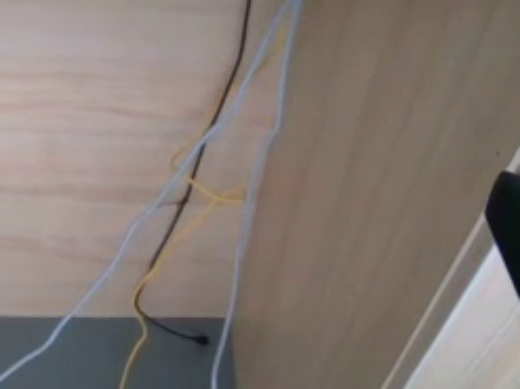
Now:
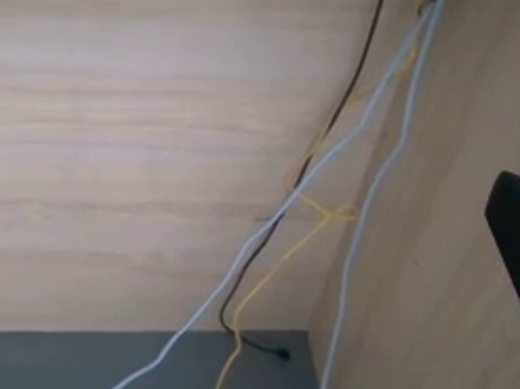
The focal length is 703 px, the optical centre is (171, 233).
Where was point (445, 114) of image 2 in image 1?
[311, 95]
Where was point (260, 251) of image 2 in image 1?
[167, 236]
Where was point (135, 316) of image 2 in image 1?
[54, 301]
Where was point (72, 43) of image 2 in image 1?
out of view
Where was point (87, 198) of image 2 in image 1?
out of view
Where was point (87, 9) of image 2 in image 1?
out of view
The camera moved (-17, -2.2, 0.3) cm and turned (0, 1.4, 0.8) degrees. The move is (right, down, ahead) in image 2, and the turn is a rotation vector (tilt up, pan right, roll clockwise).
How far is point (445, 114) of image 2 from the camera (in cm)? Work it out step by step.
In image 1: (311, 95)
Lens distortion: small
With the camera's turn undone = (311, 95) rotated by (0, -1.4, -0.8) degrees = (291, 94)
Disparity in x = 291 - 445 = -154 px
Pixels from centre = 291 - 171 = 120 px
Depth = (focal length · move right - pixels from centre · move ahead) / disparity = (703 · (-17) - 120 · 0.3) / (-154) = (-11951 - 36) / (-154) = -11987 / (-154) = 77.8 cm
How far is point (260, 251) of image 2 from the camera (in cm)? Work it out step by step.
In image 1: (167, 236)
Lens distortion: small
With the camera's turn undone = (167, 236) rotated by (0, -1.4, -0.8) degrees = (150, 236)
Disparity in x = 150 - 260 = -110 px
Pixels from centre = 150 - 171 = -21 px
Depth = (focal length · move right - pixels from centre · move ahead) / disparity = (703 · (-17) - (-21) · 0.3) / (-110) = (-11951 - (-6.3)) / (-110) = -11944.7 / (-110) = 108.6 cm
